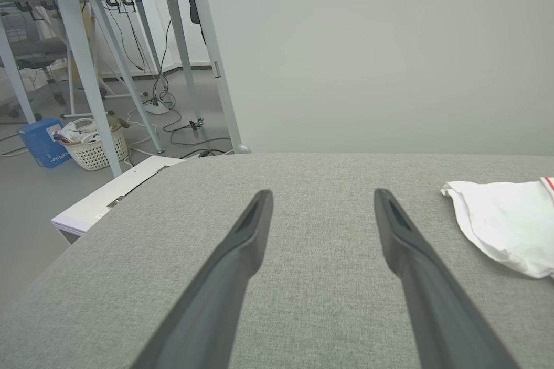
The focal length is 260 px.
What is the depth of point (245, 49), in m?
0.543
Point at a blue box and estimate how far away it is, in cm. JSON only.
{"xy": [42, 142], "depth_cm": 113.0}
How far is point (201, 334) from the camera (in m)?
0.055
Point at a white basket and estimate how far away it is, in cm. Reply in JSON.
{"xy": [96, 149], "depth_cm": 108.8}
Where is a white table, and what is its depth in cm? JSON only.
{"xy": [103, 201], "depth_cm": 64.0}
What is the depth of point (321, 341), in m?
0.167
